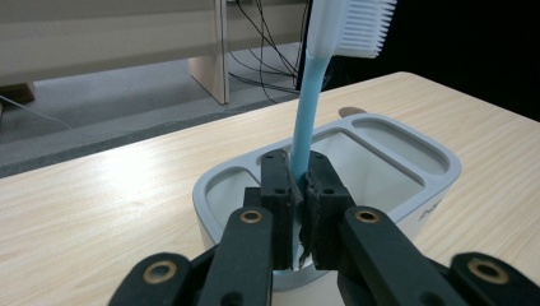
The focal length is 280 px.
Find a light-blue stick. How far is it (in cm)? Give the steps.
Position in the image: (316, 66)
Edges: (298, 183), (317, 59)
Apparent size = √((317 − 298)² + (183 − 59)²) = 125 px
Actual size ≈ 4.0 cm
Distance = focal length × actual size / apparent size = 280 × 4.0 / 125 = 9.0 cm
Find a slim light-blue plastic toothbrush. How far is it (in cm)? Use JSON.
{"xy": [349, 40], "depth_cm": 8.3}
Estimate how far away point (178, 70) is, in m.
2.192
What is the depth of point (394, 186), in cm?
16.7
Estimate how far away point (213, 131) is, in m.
0.377
